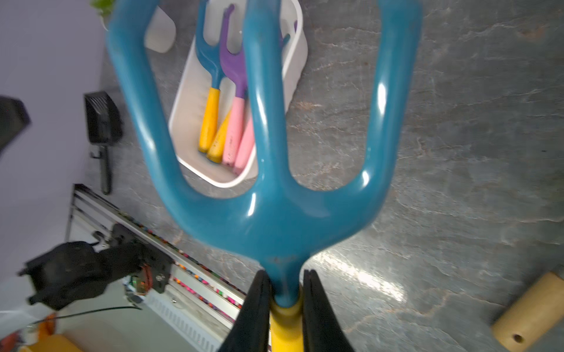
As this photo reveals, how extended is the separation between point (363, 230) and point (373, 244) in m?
0.02

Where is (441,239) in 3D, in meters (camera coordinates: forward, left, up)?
(0.226, -0.180, -0.073)

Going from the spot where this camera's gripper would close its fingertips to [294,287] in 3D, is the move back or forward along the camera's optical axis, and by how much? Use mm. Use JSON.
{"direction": "back", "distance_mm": 19}

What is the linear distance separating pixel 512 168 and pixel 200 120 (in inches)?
16.06

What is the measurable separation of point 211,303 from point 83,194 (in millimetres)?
468

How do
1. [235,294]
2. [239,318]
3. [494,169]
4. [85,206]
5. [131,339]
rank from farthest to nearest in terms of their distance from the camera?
1. [85,206]
2. [131,339]
3. [235,294]
4. [494,169]
5. [239,318]

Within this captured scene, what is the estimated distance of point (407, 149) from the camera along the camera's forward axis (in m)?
0.24

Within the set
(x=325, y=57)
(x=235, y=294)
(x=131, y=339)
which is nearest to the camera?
(x=325, y=57)

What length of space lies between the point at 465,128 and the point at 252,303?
0.28 metres

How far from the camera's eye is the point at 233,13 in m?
0.29

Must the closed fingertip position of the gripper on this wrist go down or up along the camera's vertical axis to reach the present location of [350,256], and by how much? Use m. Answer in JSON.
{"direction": "down", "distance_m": 0.055}

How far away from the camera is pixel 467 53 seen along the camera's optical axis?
220mm

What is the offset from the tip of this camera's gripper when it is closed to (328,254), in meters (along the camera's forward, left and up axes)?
(0.179, -0.062, -0.057)

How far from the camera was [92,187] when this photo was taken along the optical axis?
1.694ft

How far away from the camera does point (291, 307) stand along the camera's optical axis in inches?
2.97

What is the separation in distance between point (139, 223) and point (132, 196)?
6.3 cm

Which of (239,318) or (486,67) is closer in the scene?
(239,318)

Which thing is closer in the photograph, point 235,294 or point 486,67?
point 486,67

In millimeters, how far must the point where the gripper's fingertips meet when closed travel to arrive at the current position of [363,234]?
194

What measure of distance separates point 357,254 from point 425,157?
0.455ft

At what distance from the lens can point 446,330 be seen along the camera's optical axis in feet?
0.73

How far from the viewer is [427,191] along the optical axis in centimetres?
23.2

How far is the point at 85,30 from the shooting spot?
0.47 metres

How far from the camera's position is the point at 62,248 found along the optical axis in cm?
33.0

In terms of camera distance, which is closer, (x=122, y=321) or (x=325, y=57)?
(x=325, y=57)

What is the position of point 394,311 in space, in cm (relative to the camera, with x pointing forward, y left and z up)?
(24.3, -13.6, -16.2)

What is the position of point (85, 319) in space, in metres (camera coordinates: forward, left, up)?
(0.505, 0.506, -0.355)
